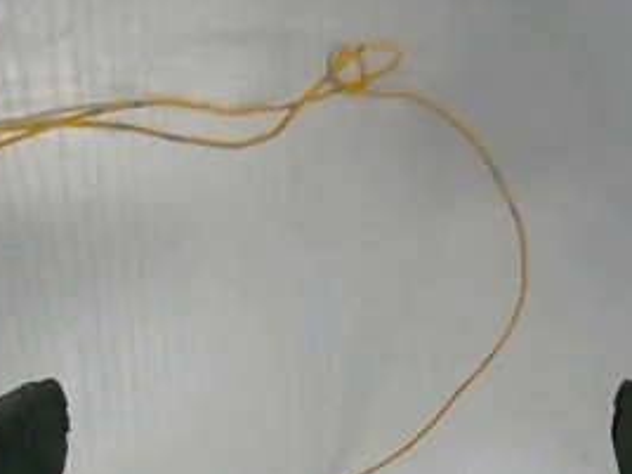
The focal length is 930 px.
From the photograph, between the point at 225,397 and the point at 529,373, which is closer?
the point at 225,397

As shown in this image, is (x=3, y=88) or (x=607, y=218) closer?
(x=3, y=88)

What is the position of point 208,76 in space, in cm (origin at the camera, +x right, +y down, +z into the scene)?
(-2.9, -4.3, 25.5)

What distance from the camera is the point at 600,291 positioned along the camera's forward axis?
36.6 cm

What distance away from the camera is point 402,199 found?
0.300 m

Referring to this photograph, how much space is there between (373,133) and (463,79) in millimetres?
39

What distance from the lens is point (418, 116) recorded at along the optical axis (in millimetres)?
297

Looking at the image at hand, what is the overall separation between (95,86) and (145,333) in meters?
0.069

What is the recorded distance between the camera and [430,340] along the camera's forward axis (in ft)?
1.048

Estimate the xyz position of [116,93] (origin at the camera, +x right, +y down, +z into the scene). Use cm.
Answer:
(-5.1, -3.6, 24.1)

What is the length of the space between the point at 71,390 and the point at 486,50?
0.170 meters

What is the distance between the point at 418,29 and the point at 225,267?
0.096 meters

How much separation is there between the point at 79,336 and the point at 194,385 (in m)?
0.040

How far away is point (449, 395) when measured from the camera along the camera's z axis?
33.0cm

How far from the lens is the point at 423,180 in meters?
0.304

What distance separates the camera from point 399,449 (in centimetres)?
32.2

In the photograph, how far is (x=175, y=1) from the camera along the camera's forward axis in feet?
0.806

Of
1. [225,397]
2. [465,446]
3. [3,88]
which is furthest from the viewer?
[465,446]

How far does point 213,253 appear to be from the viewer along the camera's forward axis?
266 mm

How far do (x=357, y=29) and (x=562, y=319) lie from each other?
0.486 feet

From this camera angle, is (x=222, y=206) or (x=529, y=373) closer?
(x=222, y=206)

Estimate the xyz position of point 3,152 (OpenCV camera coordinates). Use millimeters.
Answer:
(-76, -20, 229)

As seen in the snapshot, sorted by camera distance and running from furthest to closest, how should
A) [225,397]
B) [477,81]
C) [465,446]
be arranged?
[465,446]
[477,81]
[225,397]
